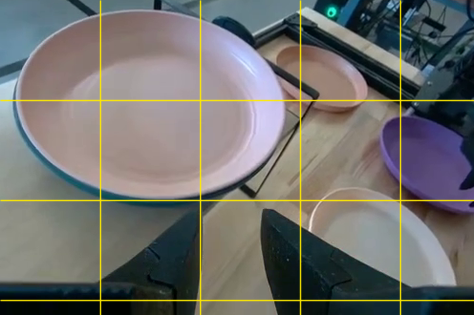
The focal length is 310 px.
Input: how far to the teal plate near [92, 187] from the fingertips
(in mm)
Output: About 104 mm from the teal plate near [92, 187].
